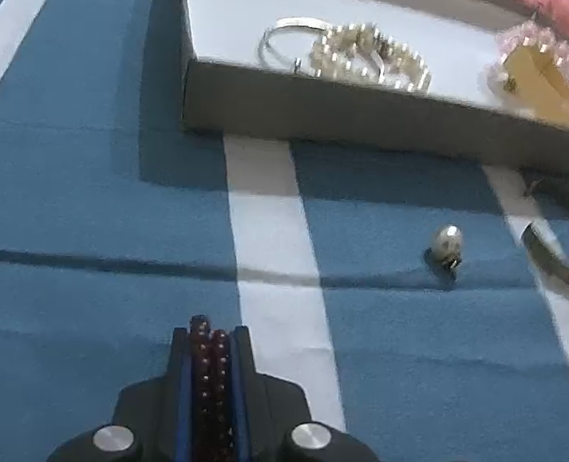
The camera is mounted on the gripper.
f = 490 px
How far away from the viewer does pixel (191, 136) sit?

19.5 cm

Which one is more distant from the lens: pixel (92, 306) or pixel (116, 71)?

Pixel (116, 71)

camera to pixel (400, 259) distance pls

18.0 cm

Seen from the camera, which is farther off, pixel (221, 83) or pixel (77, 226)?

Pixel (221, 83)

